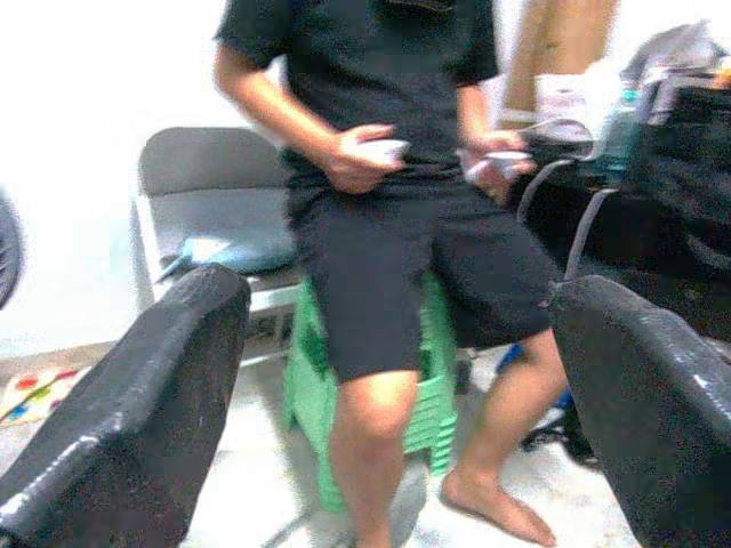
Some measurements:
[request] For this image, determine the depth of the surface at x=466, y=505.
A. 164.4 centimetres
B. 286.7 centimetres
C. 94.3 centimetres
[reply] C.
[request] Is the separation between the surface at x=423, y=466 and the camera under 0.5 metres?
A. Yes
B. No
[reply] B.
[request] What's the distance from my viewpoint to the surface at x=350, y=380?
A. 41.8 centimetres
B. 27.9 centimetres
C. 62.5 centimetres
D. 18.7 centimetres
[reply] C.
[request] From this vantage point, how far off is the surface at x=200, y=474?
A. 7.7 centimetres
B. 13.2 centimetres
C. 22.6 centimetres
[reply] A.
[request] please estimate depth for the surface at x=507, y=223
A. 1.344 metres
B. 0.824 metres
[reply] B.
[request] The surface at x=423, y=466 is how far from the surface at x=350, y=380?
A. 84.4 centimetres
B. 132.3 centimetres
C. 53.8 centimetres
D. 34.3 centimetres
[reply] C.
